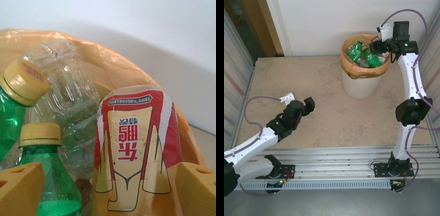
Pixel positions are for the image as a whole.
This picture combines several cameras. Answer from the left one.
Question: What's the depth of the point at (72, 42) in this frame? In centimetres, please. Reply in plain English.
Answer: That's 17.2 centimetres.

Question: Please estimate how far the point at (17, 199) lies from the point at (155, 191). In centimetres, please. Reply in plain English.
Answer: I get 6.8 centimetres.

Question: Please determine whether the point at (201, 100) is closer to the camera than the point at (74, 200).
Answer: No.

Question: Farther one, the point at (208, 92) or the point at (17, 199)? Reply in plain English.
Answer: The point at (208, 92) is farther.

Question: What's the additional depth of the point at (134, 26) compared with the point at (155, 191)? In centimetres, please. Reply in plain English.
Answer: Roughly 24.4 centimetres.

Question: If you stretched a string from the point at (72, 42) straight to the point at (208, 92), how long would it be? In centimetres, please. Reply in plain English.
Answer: My estimate is 33.5 centimetres.

